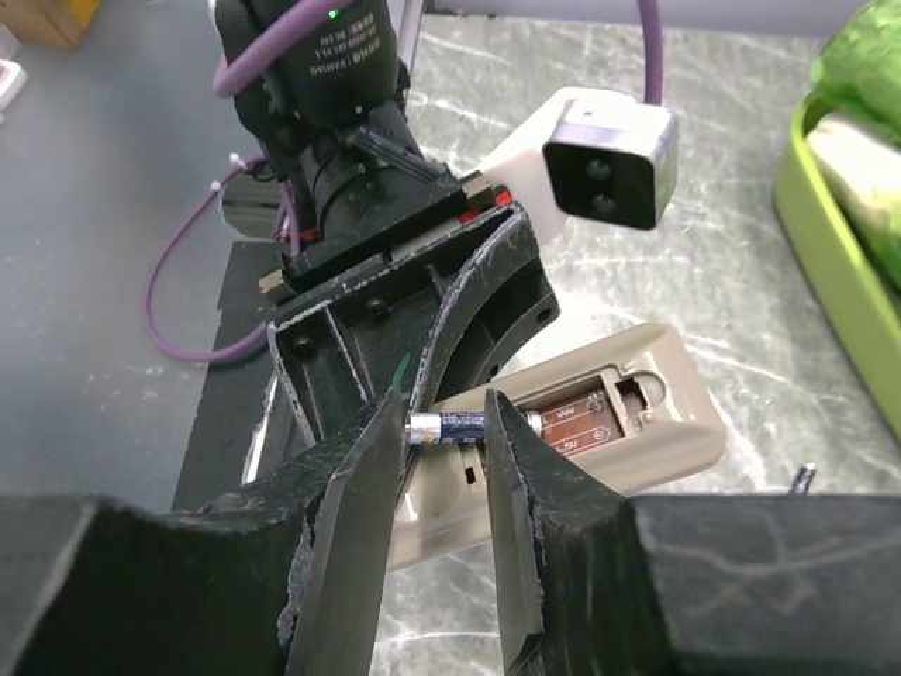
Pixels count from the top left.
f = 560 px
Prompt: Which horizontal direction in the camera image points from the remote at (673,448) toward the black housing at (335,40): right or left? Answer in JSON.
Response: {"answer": "left"}

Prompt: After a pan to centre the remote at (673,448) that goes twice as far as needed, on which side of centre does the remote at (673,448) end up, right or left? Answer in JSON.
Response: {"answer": "left"}

